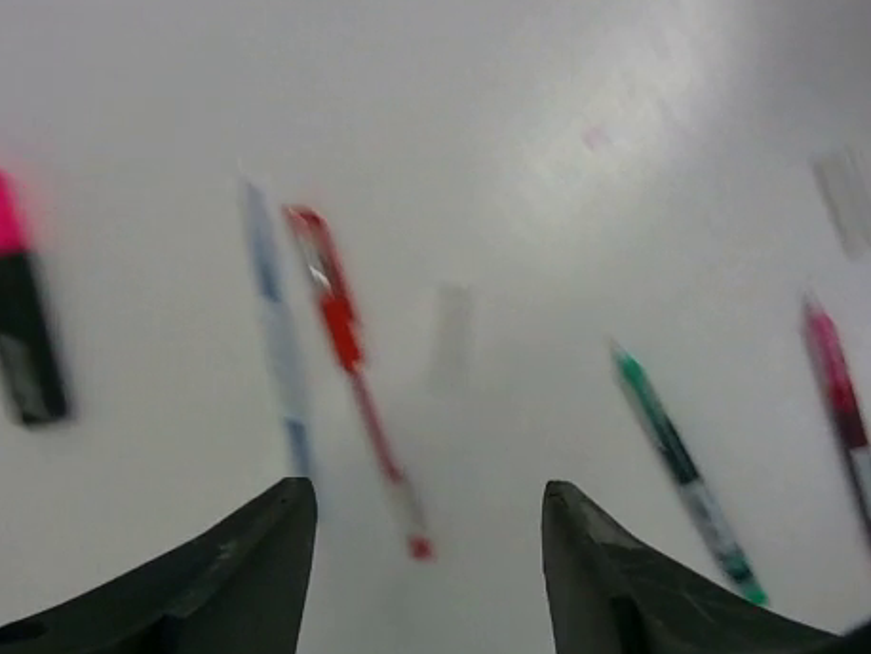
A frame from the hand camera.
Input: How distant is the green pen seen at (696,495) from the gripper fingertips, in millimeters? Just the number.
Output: 178
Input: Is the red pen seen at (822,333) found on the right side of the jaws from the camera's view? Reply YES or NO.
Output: YES
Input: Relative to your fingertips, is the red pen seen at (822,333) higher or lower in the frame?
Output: higher
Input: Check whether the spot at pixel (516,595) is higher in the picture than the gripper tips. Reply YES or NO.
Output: NO
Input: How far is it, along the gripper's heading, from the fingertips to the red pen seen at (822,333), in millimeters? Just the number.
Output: 116
